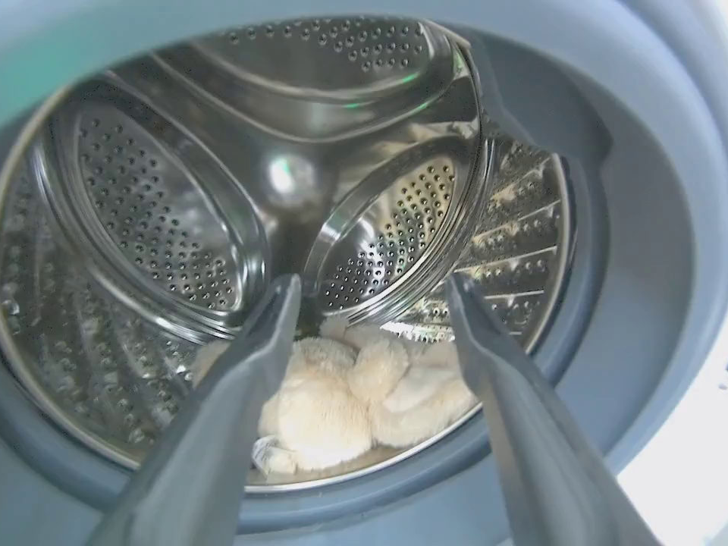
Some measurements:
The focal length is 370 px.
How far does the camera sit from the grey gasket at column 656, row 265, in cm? 15.7 cm
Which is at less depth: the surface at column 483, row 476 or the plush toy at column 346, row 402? the surface at column 483, row 476
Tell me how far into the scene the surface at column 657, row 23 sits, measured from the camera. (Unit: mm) 75 mm
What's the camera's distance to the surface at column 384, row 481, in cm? 27.7 cm
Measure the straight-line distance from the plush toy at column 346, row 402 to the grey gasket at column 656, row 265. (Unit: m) 0.238 m
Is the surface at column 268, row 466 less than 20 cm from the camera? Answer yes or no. no
